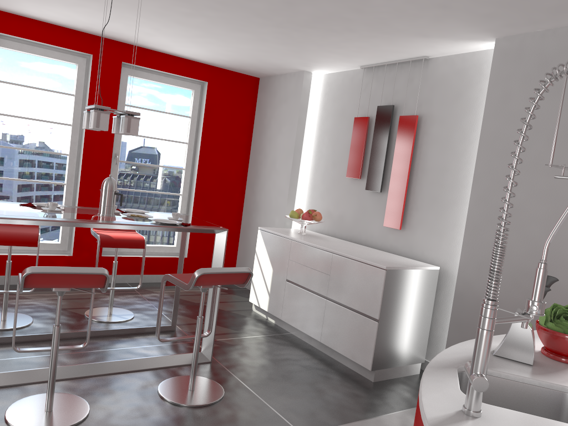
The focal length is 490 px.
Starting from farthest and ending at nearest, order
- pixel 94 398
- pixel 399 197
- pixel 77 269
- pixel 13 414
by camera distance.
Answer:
pixel 399 197 > pixel 94 398 > pixel 13 414 > pixel 77 269

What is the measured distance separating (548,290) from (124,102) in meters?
4.76

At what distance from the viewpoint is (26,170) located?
195 inches

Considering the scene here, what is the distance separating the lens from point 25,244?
372 centimetres

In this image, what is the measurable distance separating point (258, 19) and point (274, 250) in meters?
2.12

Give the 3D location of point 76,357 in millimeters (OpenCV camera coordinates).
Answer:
(-1441, 1003, 3413)

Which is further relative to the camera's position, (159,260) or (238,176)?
(238,176)

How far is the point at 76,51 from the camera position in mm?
4972

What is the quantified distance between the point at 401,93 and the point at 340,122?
32.8 inches

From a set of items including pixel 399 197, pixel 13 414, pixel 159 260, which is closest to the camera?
pixel 13 414

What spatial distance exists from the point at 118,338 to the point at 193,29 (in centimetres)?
268

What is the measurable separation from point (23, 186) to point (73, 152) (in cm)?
59

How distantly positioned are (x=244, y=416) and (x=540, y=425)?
1962 mm

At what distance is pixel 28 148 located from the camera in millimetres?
4948

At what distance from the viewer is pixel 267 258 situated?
489 cm

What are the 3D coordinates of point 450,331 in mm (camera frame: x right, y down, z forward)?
(1231, 877, 3644)

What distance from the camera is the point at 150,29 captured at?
452 centimetres

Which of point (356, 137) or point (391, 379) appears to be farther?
point (356, 137)

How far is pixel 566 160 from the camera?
304 cm

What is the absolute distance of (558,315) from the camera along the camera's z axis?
1.95m

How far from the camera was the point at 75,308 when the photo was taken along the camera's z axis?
4.45 meters

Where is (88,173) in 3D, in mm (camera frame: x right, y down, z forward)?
(-2059, -412, 5181)

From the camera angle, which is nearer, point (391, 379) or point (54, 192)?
point (391, 379)
